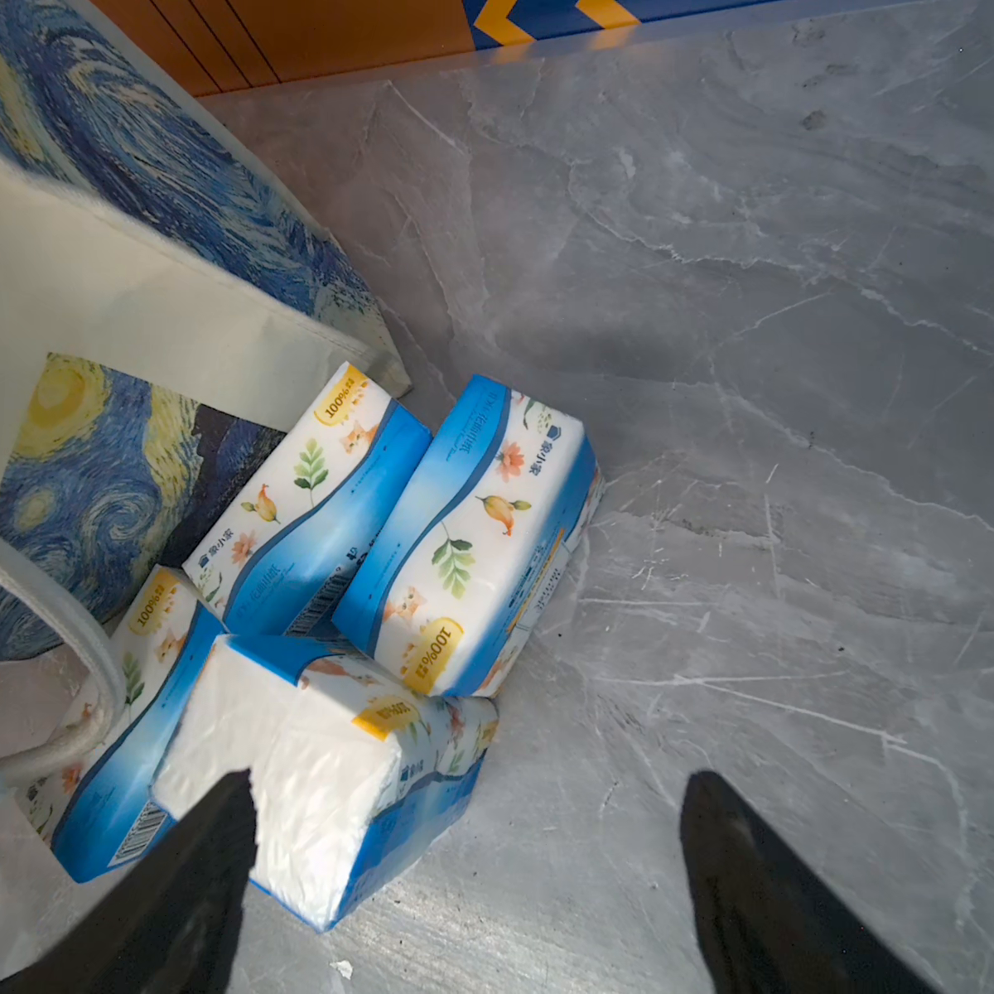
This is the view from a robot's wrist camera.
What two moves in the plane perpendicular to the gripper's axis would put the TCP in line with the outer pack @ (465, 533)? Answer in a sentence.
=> The sideways and vertical offset from the gripper's axis to the outer pack @ (465, 533) is 0.2 in left and 1.6 in down.
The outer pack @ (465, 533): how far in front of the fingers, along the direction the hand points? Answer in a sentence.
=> Along the gripper's pointing direction, the outer pack @ (465, 533) lies ahead of the fingertips by 6.0 in.
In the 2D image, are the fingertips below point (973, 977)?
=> No.
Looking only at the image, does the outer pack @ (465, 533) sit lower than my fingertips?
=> No.
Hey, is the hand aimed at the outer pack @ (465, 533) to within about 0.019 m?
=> No
